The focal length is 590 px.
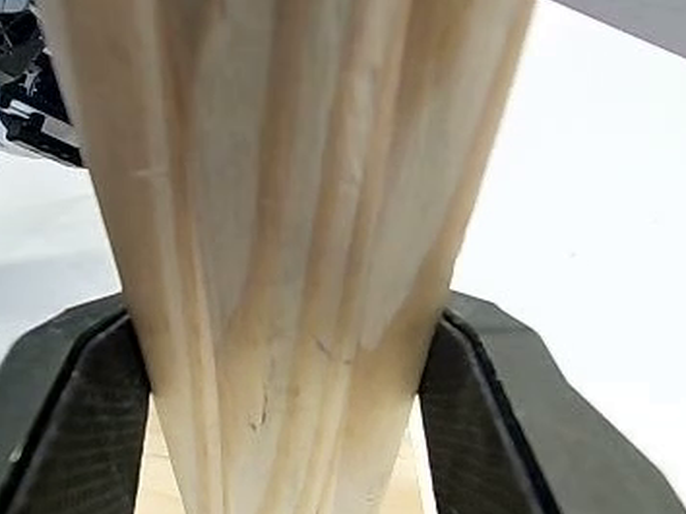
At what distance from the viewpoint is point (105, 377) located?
7.2cm

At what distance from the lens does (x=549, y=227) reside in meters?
0.363

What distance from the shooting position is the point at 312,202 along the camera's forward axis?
0.066 meters

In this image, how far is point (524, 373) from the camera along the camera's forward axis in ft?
0.225

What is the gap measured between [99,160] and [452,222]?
4.1 centimetres

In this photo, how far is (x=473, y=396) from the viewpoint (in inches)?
2.77

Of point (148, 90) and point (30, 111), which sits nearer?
point (148, 90)

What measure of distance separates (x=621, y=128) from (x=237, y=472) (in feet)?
1.401

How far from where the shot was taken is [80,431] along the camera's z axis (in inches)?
2.52

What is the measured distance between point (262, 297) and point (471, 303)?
0.097 feet

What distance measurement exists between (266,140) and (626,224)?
33.7 cm

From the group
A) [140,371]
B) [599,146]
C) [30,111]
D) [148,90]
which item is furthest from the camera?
[599,146]

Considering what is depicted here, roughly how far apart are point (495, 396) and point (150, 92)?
0.049 meters

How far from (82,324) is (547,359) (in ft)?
0.192

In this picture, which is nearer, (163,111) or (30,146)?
(163,111)

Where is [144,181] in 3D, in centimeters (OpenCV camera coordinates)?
(-2.2, -0.9, 6.4)

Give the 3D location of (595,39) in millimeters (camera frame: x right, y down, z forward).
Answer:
(233, -203, 594)

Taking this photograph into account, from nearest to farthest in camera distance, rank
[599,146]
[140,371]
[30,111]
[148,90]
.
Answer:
[148,90] → [140,371] → [30,111] → [599,146]

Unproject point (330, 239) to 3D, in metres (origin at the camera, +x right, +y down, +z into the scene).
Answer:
(-0.002, -0.002, 0.069)

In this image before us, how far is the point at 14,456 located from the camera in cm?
5.4

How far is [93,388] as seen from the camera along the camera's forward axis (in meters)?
0.069

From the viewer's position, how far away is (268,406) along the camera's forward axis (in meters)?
0.086

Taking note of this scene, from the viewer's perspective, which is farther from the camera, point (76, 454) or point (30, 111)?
point (30, 111)
